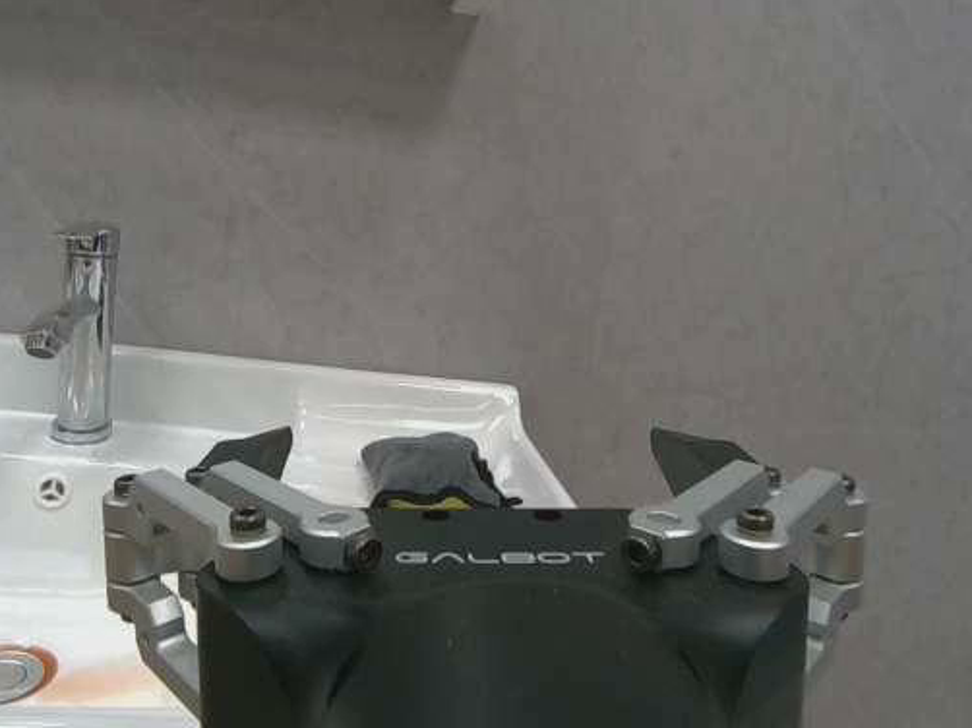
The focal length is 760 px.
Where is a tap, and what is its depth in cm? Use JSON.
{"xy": [72, 332], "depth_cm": 58.5}
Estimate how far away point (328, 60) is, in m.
0.727
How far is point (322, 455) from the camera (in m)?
0.686
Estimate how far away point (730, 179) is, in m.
0.793
